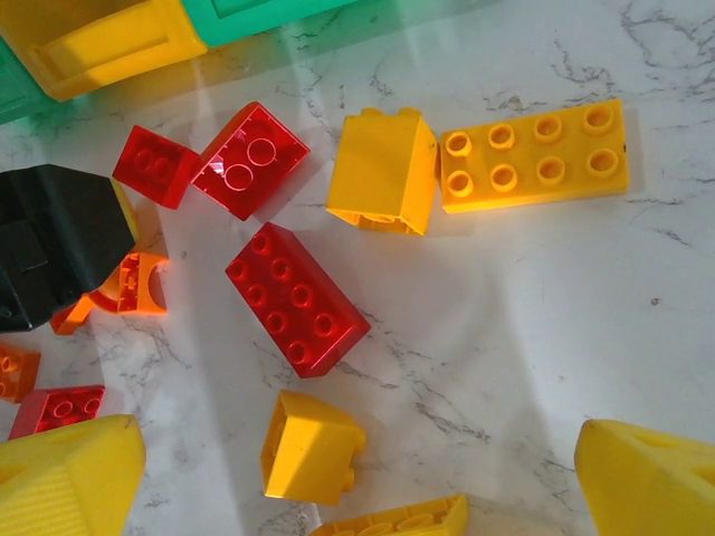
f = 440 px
What's the range from the camera to the red eight-stud brick at (296, 298)? Use a full sentence.
The red eight-stud brick at (296, 298) has a depth from the camera of 18.0 cm.
What is the depth value of the point at (102, 312)? Use a full sentence.
The point at (102, 312) lies at roughly 26.2 cm from the camera.
The point at (217, 218) vs the small yellow brick at (313, 447): is the first one farther from the camera? Return a boolean.
true
What distance is the point at (601, 240) from the camera at? Use a full sentence.
In camera coordinates, the point at (601, 240) has a depth of 15.5 cm.
I'm trying to figure out if the point at (669, 221) or the point at (239, 261) is closer to the camera. Which? Use a full sentence.
Between the point at (669, 221) and the point at (239, 261), the lens is nearest to the point at (669, 221).
How far into the scene is the point at (472, 391), counting from the camera? Use a full sentence.
The camera depth at the point at (472, 391) is 16.6 cm.
